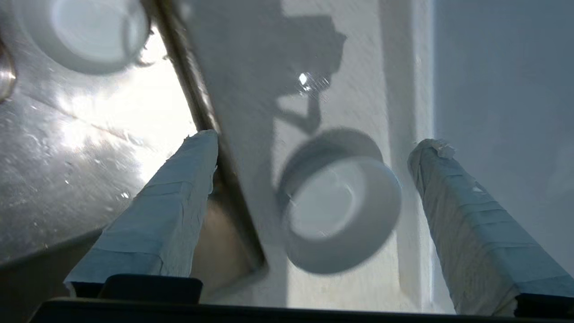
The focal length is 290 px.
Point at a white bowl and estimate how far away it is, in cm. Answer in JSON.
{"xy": [341, 211], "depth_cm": 32.1}
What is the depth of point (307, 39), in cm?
24.9
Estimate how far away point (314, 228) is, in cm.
31.4
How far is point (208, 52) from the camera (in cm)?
22.7
